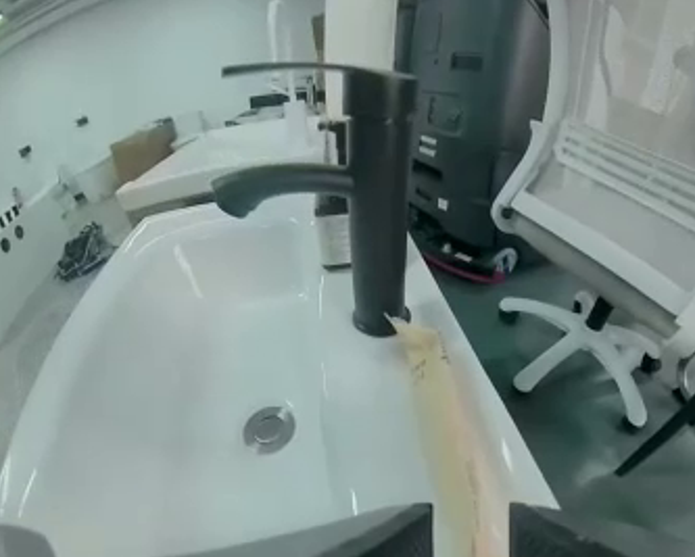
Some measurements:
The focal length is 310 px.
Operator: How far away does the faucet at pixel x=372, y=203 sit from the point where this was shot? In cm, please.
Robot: 19.6
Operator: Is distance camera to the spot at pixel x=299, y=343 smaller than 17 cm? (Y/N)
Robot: N.
